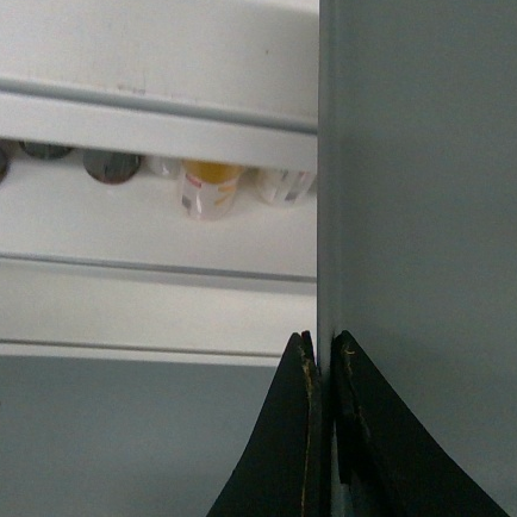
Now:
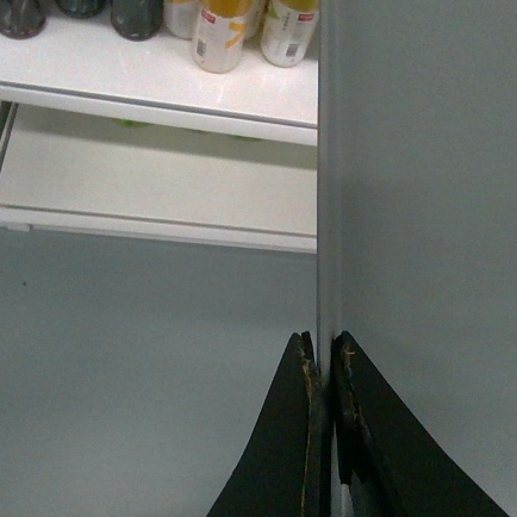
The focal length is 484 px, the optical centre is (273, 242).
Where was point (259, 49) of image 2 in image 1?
[254, 187]
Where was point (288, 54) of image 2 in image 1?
[288, 198]
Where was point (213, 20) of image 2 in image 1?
[200, 185]
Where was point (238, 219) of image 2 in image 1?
[233, 342]
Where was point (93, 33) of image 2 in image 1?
[63, 179]
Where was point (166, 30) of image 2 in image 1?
[146, 169]
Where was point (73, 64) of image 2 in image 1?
[39, 221]
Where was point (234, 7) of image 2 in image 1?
[222, 173]
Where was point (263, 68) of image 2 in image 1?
[260, 210]
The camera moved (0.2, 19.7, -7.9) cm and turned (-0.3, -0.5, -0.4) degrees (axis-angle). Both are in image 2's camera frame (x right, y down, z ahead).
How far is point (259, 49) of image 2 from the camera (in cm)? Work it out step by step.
Match in image 1: (254, 187)
Lens distortion: small
Without the rotation = (254, 187) rotated by (0.3, 0.5, 0.4) degrees = (259, 184)
Shift in y = 184 − 49 = 135 px
Pixels from centre = 184 − 242 = -58 px
Depth = (focal length × move down − pixels from centre × move ahead) ÷ shift = (484 × 19.7 − (-58) × (-7.9)) ÷ 135 = (9534.8 − 458.2) ÷ 135 = 9076.6 ÷ 135 = 67.2 cm
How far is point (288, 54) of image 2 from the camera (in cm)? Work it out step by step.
Match in image 1: (288, 198)
Lens distortion: small
Without the rotation = (288, 198) rotated by (0.3, 0.5, 0.4) degrees = (293, 196)
Shift in y = 196 − 54 = 142 px
Pixels from centre = 196 − 242 = -46 px
Depth = (focal length × move down − pixels from centre × move ahead) ÷ shift = (484 × 19.7 − (-46) × (-7.9)) ÷ 142 = (9534.8 − 363.4) ÷ 142 = 9171.4 ÷ 142 = 64.6 cm
